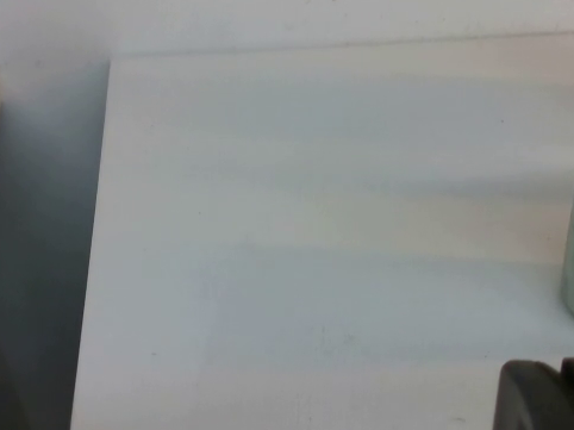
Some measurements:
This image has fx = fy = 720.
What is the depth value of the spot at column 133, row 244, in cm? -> 40.8 centimetres
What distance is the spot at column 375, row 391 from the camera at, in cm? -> 32.4 centimetres
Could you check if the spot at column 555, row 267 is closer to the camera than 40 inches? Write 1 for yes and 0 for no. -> 1
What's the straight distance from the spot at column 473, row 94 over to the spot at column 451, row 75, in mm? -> 34 millimetres
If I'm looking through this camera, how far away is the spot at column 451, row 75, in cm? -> 58.0 centimetres
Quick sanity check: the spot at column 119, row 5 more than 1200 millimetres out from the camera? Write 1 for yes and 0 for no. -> 0
